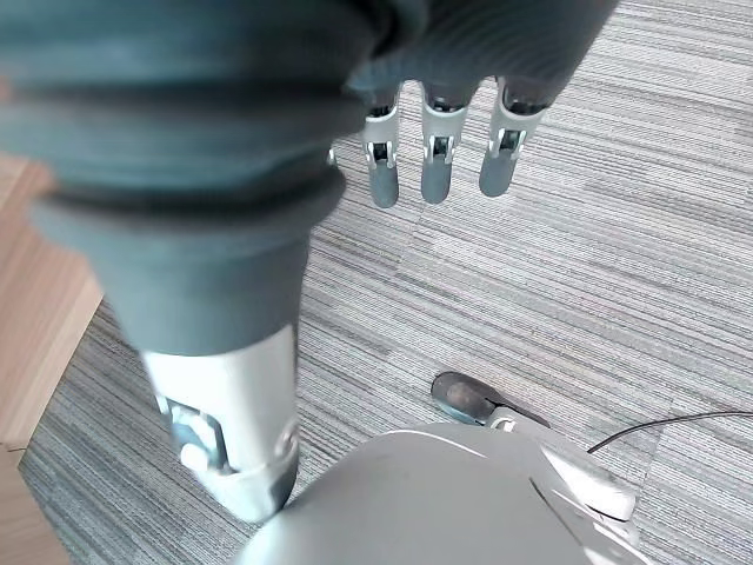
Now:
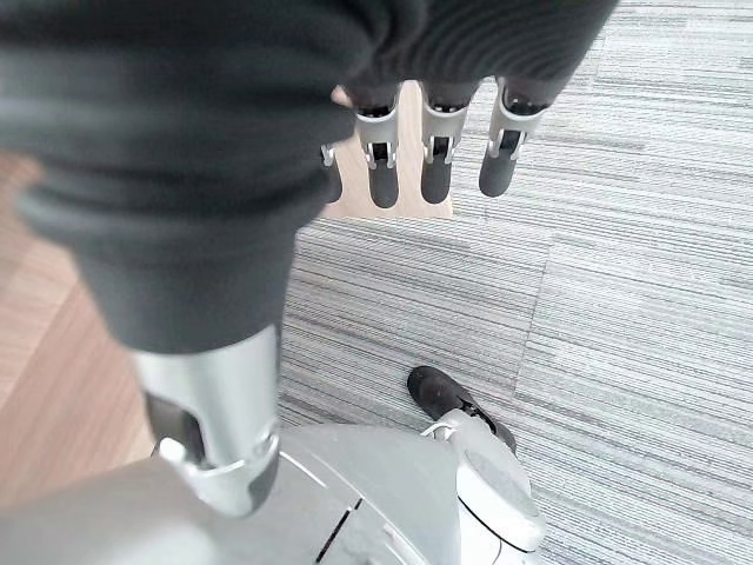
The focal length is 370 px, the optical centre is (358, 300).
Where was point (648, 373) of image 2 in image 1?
[503, 261]
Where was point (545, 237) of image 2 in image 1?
hidden
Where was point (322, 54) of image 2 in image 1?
on the gripper
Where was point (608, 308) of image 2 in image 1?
[485, 205]
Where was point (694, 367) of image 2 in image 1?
[541, 258]
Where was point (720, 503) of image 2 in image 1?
[533, 365]
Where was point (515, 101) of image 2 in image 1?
on the gripper
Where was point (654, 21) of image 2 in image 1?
out of view
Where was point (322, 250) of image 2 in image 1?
hidden
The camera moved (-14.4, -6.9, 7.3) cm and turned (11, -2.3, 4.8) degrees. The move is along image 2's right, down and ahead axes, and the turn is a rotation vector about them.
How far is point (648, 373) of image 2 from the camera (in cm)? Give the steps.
In image 1: (503, 261)
Lens distortion: small
Corrected for the turn = (503, 261) rotated by (-11, 2.3, -4.8) degrees = (519, 319)
Parallax in x = 519 - 648 = -129 px
Pixels from centre = 519 - 358 = 161 px
Depth = (focal length * move right - pixels from centre * move ahead) / parallax = (370 * (-14.4) - 161 * 7.3) / (-129) = (-5328 - 1175.3) / (-129) = -6503.3 / (-129) = 50.4 cm
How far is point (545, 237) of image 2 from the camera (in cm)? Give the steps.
In image 1: hidden, so can't triangulate
Depth by eye ≈ 61.5 cm
